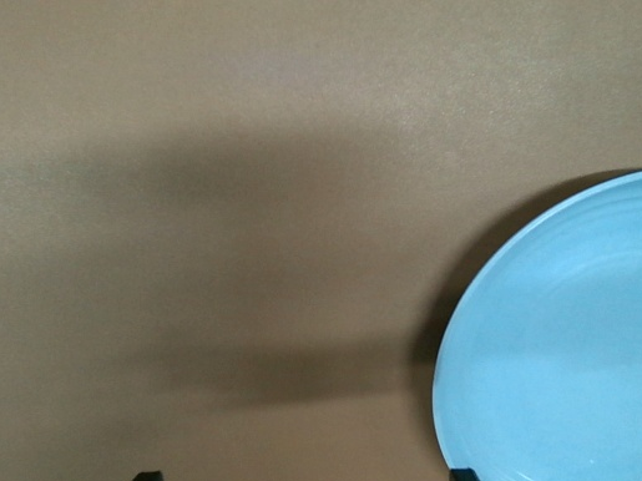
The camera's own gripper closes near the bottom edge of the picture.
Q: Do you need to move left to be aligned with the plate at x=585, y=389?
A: No
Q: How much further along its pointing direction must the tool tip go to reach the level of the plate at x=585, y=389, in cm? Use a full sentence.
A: The fingertips would come level with the plate at x=585, y=389 after a forward move of 7.8 cm.
